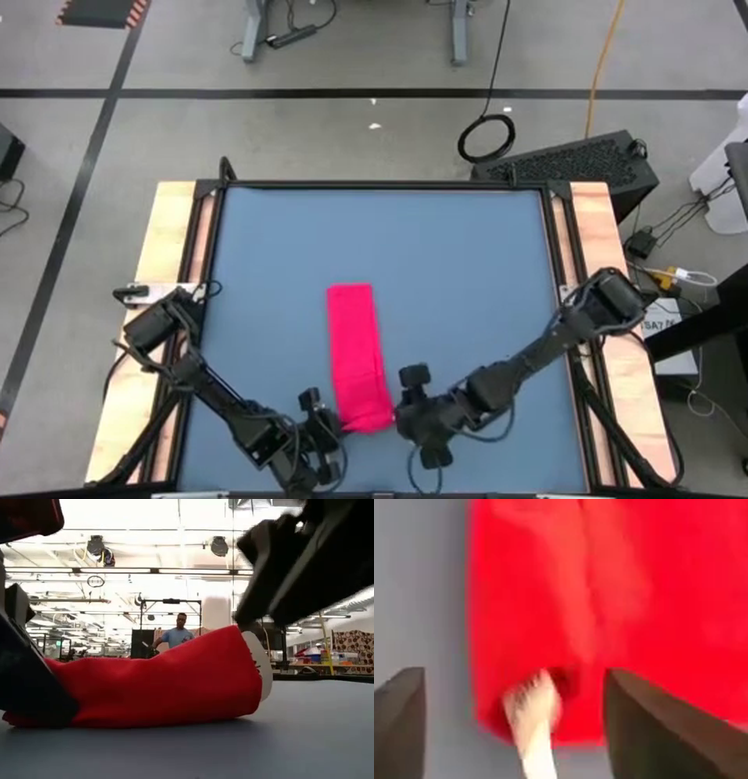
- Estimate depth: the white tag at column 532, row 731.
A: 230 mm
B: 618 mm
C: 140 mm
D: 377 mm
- C
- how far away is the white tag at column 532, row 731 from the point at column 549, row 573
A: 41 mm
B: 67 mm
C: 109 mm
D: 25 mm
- A
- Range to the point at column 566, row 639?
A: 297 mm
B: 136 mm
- B
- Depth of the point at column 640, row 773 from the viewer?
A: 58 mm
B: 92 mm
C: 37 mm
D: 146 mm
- B
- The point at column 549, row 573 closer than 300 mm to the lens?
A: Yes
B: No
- A
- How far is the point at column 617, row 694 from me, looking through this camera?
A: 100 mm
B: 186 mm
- A
